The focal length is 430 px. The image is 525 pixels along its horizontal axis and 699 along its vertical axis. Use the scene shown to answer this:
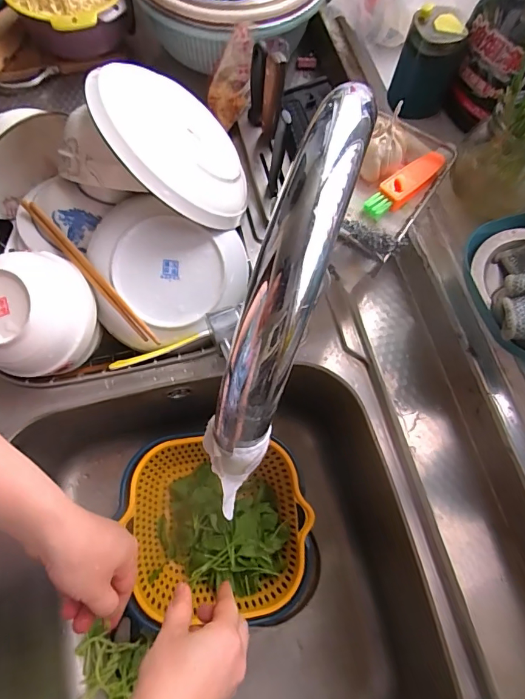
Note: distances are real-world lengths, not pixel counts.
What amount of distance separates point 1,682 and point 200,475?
322mm

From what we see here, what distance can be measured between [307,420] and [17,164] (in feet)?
1.59

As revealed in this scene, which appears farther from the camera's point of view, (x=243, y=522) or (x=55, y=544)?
(x=243, y=522)

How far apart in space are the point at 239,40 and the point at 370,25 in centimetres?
15.8

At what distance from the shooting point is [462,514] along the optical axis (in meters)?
0.60

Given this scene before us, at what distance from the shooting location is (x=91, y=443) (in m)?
0.55

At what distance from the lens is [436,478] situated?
0.62 m

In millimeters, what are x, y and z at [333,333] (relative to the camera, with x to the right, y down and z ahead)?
(79, -18, 490)

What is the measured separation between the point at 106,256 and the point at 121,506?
0.28 meters

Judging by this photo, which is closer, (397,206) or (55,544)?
(55,544)

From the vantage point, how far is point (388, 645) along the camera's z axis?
20.42 inches

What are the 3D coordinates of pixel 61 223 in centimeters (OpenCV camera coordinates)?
(-22.1, -13.8, 47.1)

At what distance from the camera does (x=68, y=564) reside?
31.9 centimetres

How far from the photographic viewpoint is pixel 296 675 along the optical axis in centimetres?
51.7

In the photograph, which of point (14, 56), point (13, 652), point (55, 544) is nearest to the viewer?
point (55, 544)

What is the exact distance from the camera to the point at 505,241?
0.42 metres

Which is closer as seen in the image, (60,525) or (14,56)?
(60,525)

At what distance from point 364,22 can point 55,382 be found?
555 millimetres

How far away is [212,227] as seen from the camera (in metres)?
0.45

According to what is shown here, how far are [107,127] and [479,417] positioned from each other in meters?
0.44

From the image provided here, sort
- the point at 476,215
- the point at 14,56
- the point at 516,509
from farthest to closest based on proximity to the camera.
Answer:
the point at 14,56 > the point at 476,215 > the point at 516,509

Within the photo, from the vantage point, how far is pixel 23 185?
1.834ft

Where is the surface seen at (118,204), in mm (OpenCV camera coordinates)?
(-155, -155, 465)
